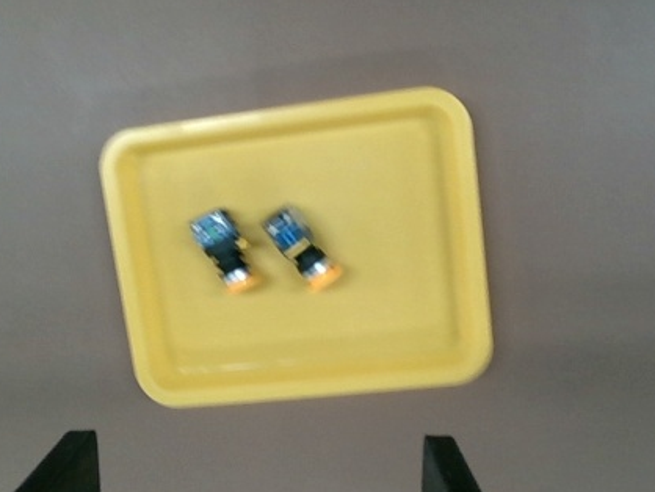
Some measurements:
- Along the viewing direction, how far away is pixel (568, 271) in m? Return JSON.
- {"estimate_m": 0.557}
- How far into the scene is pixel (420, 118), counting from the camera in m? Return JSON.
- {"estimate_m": 0.544}
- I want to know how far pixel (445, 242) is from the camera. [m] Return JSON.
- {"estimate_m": 0.561}
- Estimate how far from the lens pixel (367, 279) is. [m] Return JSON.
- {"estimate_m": 0.572}
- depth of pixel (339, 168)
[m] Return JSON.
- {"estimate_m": 0.557}
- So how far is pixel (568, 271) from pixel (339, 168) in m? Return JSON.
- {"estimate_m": 0.228}
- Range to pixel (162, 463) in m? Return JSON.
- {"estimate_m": 0.619}
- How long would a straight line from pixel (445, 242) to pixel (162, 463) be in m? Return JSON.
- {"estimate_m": 0.363}
